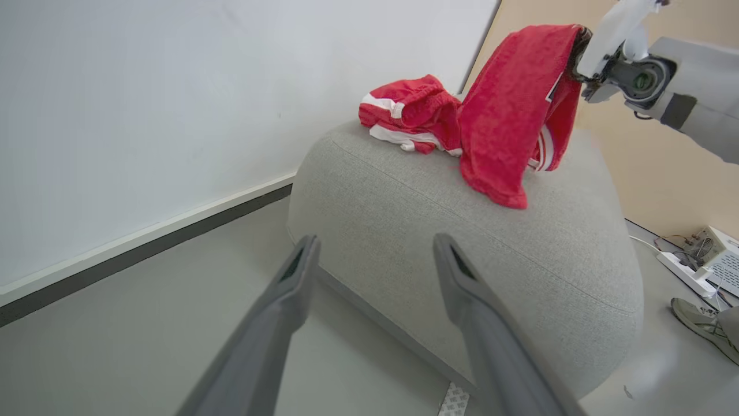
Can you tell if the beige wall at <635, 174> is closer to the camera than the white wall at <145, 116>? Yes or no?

No.

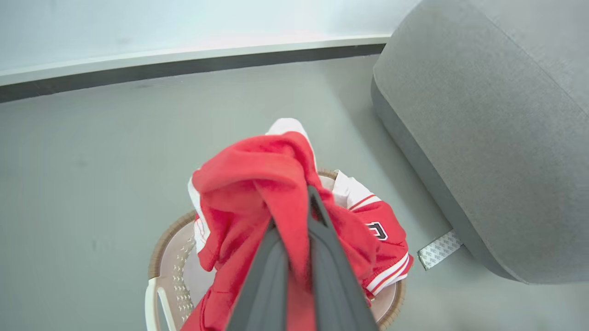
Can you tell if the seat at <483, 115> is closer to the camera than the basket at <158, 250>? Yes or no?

No.

